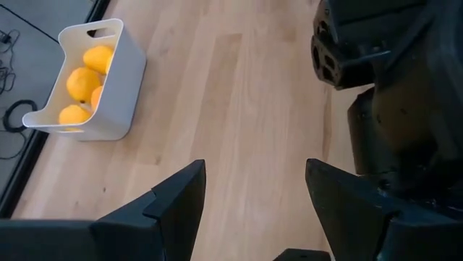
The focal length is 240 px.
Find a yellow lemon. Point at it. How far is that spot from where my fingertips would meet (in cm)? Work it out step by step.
Where the fingertips would meet: at (255, 173), depth ≈ 11.0 cm
Yellow lemon: at (82, 83), depth ≈ 40.9 cm
Ahead = object depth − fingertip depth = 40.9 − 11.0 = 29.9 cm
Right of the fingertips ≈ -27.5 cm
Down from the fingertips ≈ -10.7 cm
Straight-line distance = √(ahead² + right² + down²) = √(29.9² + (-27.5)² + (-10.7)²) = 42.0 cm
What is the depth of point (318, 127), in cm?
32.0
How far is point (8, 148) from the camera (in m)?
1.654
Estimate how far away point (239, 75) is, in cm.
38.5
